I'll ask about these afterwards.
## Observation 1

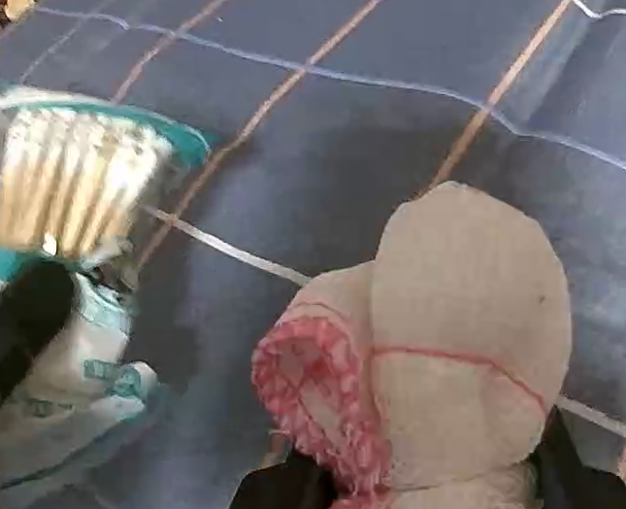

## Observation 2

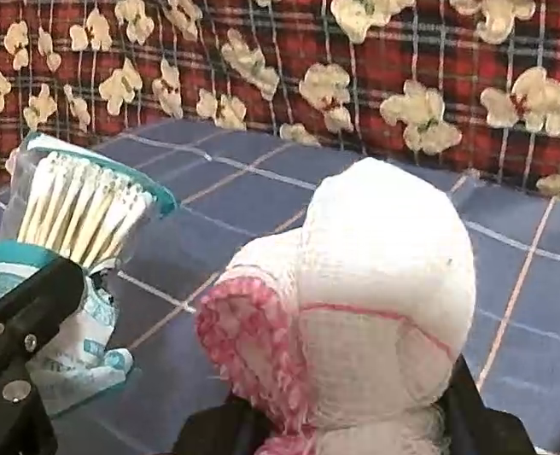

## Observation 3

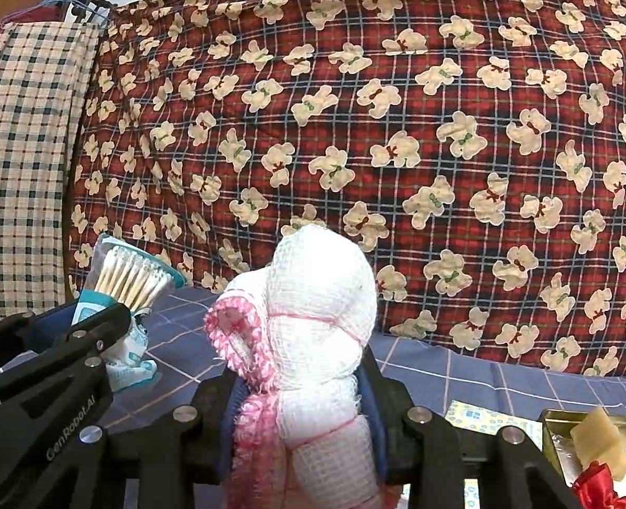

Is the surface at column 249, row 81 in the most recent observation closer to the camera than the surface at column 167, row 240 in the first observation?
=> no
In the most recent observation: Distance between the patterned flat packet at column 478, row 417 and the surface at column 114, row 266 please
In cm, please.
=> 28.6 cm
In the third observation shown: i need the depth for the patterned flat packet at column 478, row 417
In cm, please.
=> 20.9 cm
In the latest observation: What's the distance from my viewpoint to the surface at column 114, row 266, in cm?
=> 17.1 cm
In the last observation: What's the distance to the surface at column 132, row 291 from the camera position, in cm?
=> 17.2 cm
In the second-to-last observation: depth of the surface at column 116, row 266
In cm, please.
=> 18.4 cm
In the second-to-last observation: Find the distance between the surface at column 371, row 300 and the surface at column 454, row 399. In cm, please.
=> 2.7 cm
